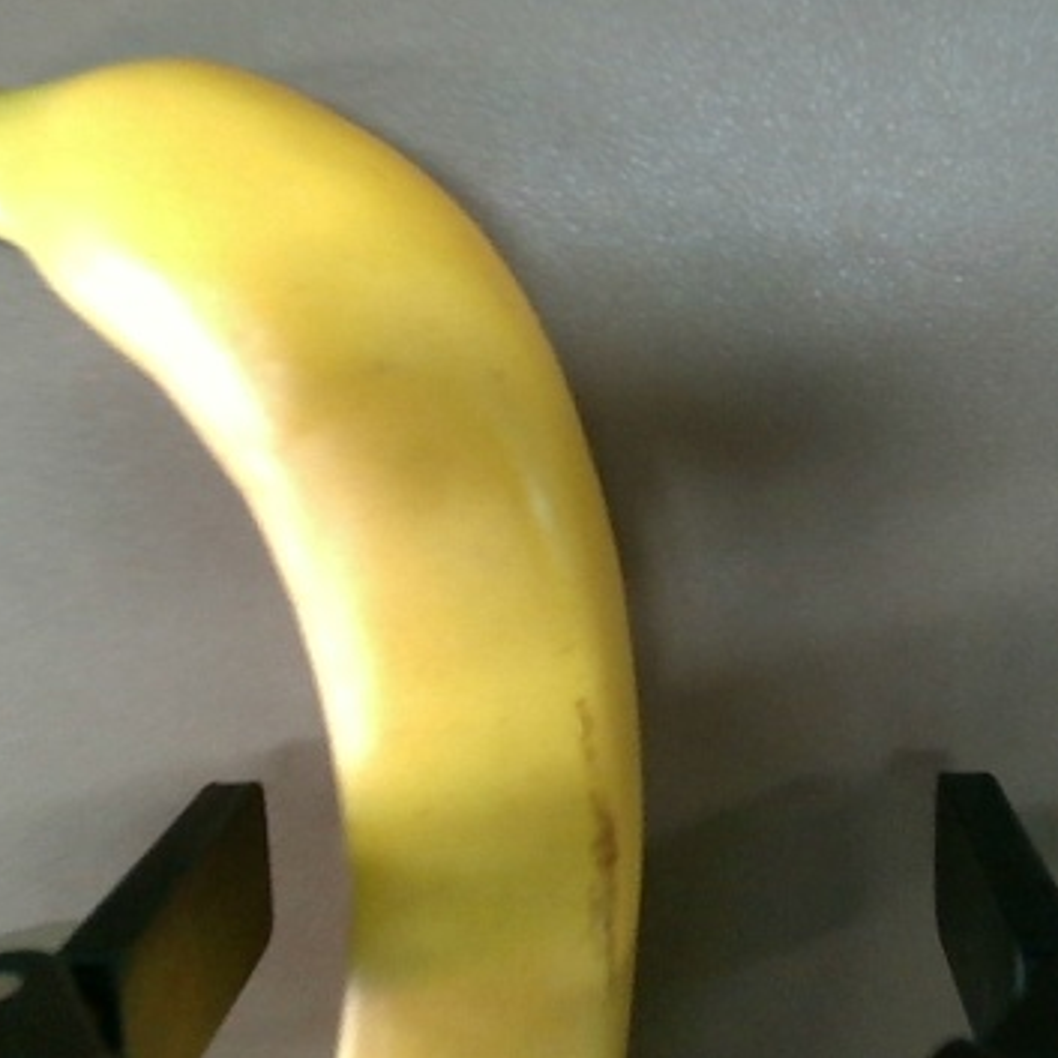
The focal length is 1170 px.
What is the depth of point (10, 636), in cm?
15.3
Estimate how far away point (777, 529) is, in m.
0.150
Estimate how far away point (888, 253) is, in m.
0.147
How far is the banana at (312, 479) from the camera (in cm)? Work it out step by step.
True size ≈ 12.4 cm
Endpoints: (75, 74), (628, 1018)
Apparent size = √((628 − 75)² + (1018 − 74)²) = 1094 px
Depth = focal length × true size / apparent size = 1170 × 12.4 / 1094 = 13.3 cm
